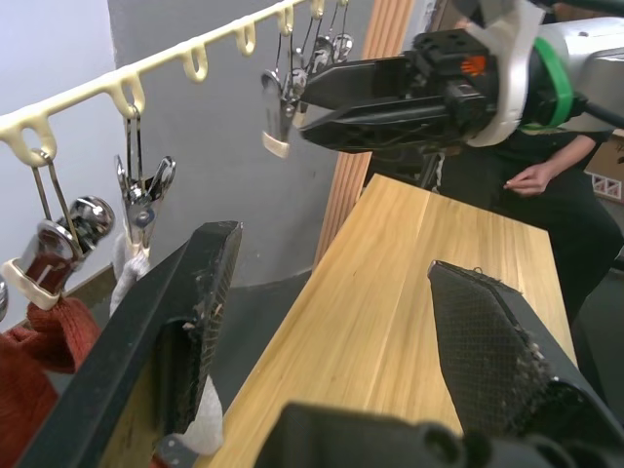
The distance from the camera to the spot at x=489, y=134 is 199 millimetres.
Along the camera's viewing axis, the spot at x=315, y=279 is 466 millimetres out.
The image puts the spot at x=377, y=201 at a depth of 622 millimetres.
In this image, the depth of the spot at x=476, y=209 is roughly 592 millimetres.
